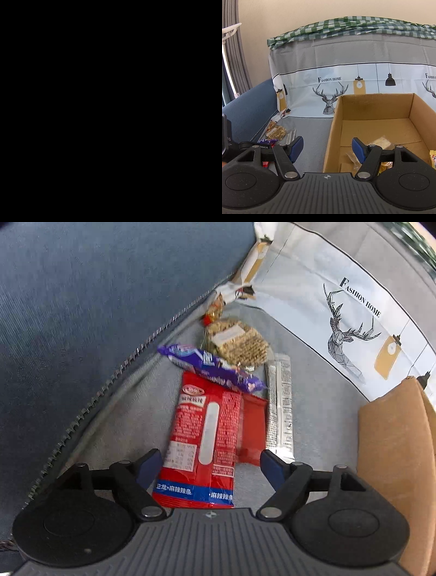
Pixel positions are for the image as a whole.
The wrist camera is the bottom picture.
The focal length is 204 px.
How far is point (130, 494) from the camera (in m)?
0.066
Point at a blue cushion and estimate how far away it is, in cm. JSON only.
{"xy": [82, 317], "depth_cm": 8.0}
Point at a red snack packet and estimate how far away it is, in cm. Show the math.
Position in the image: (204, 440)
Edges: (170, 437), (235, 453)
Span in the image = √((235 − 170)² + (453 − 437)²) = 67 px
Physical span ≈ 5.5 cm
Distance = focal length × physical span ÷ span in the image = 204 × 5.5 ÷ 67 = 16.7 cm
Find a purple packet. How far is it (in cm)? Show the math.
Position in the image: (213, 368)
Edges: (206, 378), (216, 356)
Span in the image = √((216 − 206)² + (378 − 356)²) = 24 px
Physical span ≈ 2.3 cm
Distance = focal length × physical span ÷ span in the image = 204 × 2.3 ÷ 24 = 19.6 cm
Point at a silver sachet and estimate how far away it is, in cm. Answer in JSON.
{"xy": [281, 407], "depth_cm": 22.4}
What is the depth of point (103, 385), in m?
0.137
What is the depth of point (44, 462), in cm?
9.2
